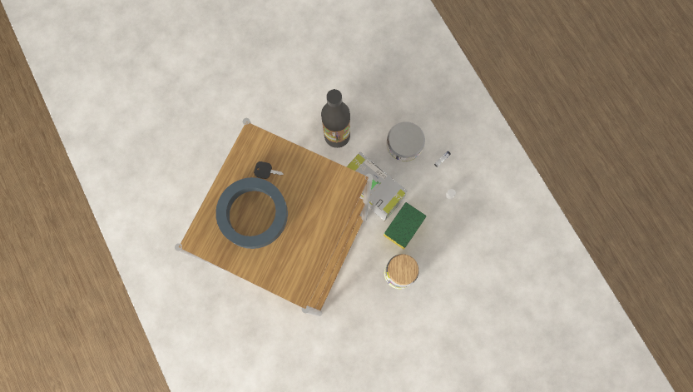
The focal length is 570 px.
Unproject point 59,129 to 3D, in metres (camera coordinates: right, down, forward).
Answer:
(-0.668, -0.155, 1.321)

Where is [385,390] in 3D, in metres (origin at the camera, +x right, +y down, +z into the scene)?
(0.082, 0.407, 1.189)

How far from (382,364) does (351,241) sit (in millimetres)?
268

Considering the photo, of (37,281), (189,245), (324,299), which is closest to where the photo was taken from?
(189,245)

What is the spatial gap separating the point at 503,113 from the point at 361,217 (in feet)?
3.27

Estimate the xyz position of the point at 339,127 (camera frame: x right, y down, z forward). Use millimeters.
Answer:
(-15, -141, 1173)

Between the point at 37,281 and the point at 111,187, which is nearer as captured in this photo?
the point at 111,187

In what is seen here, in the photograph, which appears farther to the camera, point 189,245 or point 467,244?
point 467,244

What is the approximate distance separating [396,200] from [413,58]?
37.4 cm

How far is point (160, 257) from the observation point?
4.114 ft

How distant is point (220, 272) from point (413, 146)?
1.666ft

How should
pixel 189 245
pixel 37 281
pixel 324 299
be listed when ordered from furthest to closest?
pixel 37 281
pixel 324 299
pixel 189 245

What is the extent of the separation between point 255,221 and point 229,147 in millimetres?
462

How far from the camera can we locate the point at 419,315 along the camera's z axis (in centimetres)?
122.2

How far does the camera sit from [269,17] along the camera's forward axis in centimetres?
137.8

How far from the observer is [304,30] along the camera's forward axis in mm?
1370

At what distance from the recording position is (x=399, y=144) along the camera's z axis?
1269 mm

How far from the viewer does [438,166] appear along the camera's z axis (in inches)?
50.61

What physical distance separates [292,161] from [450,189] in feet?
1.54

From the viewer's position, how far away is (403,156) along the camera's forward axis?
49.76 inches

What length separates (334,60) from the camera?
1.35m

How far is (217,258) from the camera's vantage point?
2.884 feet
